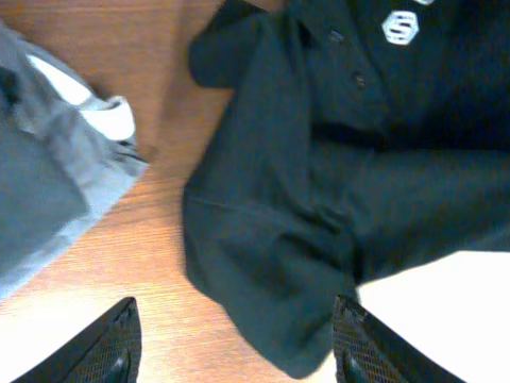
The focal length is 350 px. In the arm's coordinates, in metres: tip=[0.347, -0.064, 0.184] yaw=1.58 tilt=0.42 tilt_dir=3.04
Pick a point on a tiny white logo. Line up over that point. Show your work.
Tiny white logo: at (400, 26)
Where the gripper would land: (226, 225)
Offset right in the image: about 0.141 m
Offset up in the image: about 0.164 m
Image right, in the arm's axes = (cos(yaw), sin(yaw)) = (cos(1.58), sin(1.58)) = (-0.009, 1.000)
Image up, in the arm's axes = (-sin(yaw), cos(yaw)) = (-1.000, -0.009)
Move = offset right * image right + offset up * image up = 0.141 * (-0.009, 1.000) + 0.164 * (-1.000, -0.009) = (-0.165, 0.140) m
Goal = tip + move = (0.347, -0.064) + (-0.165, 0.140) = (0.182, 0.076) m
Length of the move = sqrt((-0.165)^2 + 0.140^2) = 0.216 m
Lined up before moving (within 0.02 m)? 0.216 >= 0.02, so no
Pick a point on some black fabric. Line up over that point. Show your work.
Black fabric: at (388, 161)
Where the gripper would land: (226, 225)
Offset right in the image: about 0.124 m
Offset up in the image: about 0.052 m
Image right, in the arm's axes = (cos(yaw), sin(yaw)) = (cos(1.58), sin(1.58)) = (-0.009, 1.000)
Image up, in the arm's axes = (-sin(yaw), cos(yaw)) = (-1.000, -0.009)
Move = offset right * image right + offset up * image up = 0.124 * (-0.009, 1.000) + 0.052 * (-1.000, -0.009) = (-0.053, 0.124) m
Goal = tip + move = (0.347, -0.064) + (-0.053, 0.124) = (0.294, 0.060) m
Length of the move = sqrt((-0.053)^2 + 0.124^2) = 0.135 m
Lined up before moving (within 0.02 m)? 0.135 >= 0.02, so no
